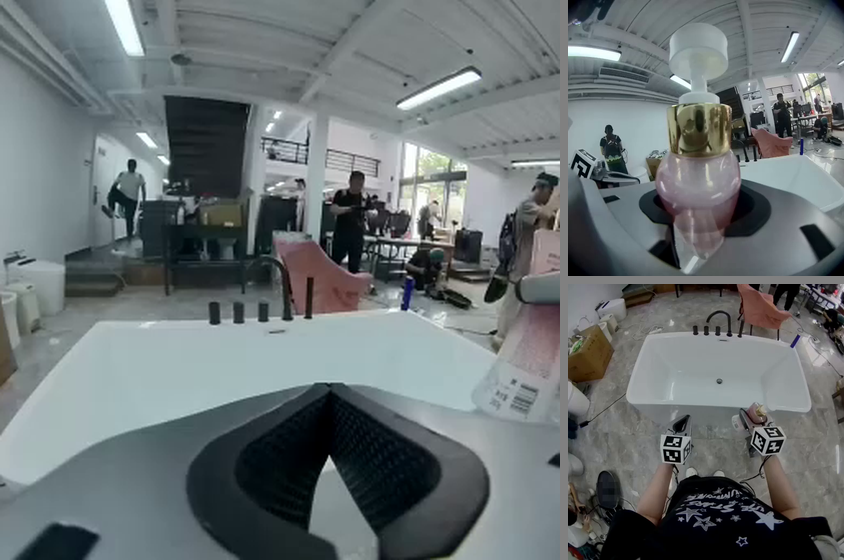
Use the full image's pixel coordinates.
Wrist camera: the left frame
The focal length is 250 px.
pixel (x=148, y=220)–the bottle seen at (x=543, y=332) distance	3.9 m
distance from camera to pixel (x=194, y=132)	3.9 m
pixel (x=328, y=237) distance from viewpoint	4.0 m
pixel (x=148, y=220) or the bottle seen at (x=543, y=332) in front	the bottle seen at (x=543, y=332)
